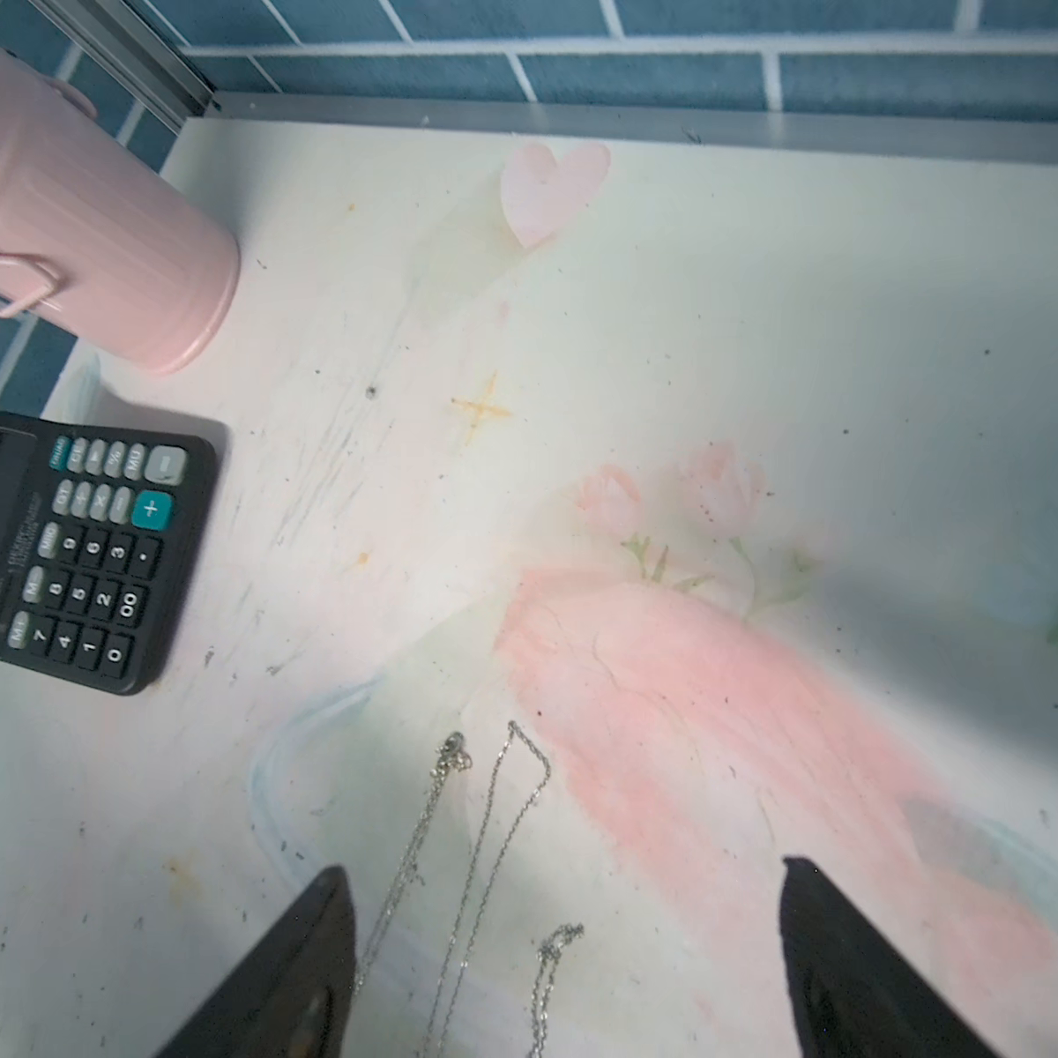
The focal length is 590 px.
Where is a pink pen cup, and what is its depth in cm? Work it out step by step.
Position in the image: (51, 226)
Edges: (22, 311), (124, 148)
Apparent size = √((124 − 22)² + (311 − 148)²) = 192 px
Real size ≈ 8.4 cm
Depth = focal length × real size ÷ apparent size = 590 × 8.4 ÷ 192 = 25.8 cm
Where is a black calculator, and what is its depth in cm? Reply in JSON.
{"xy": [75, 512], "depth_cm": 29.7}
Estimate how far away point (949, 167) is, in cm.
18.4
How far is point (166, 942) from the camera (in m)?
0.241
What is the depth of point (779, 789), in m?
0.164
